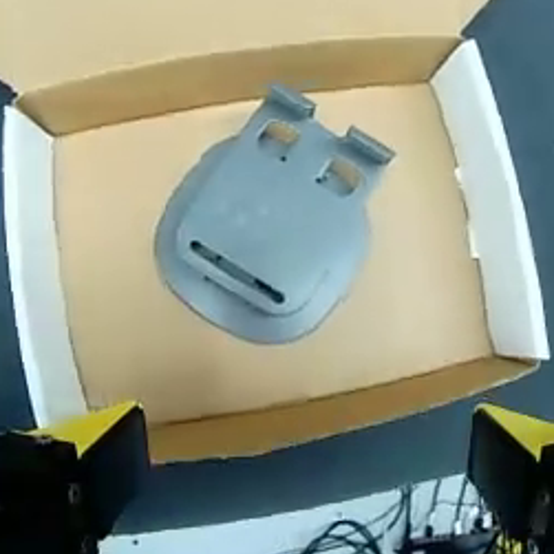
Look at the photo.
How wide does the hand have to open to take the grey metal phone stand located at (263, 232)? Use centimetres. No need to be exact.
8 centimetres
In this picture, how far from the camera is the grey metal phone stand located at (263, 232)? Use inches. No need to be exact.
7 inches
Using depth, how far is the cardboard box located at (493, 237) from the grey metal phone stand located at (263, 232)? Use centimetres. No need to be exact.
9 centimetres
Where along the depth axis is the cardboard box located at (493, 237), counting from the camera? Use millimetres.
185 millimetres
